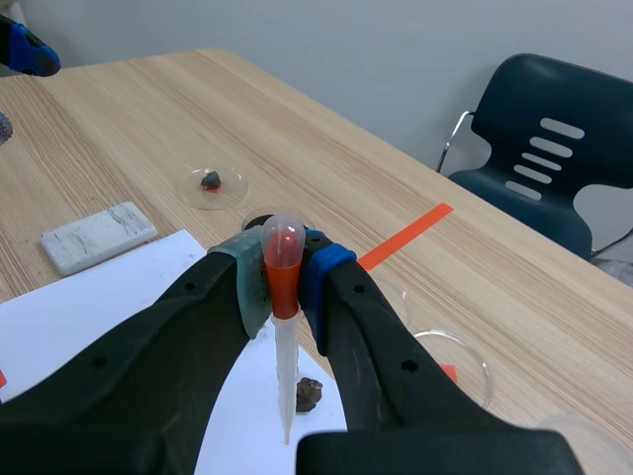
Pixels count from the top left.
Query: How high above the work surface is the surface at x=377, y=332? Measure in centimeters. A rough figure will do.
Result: 27
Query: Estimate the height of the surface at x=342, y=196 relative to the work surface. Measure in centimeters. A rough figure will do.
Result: 0
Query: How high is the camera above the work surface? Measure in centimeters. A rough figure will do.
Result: 33
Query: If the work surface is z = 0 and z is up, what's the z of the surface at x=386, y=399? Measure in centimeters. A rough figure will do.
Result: 27
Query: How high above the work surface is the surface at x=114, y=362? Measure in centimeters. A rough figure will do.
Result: 26
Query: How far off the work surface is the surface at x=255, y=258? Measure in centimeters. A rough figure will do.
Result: 25
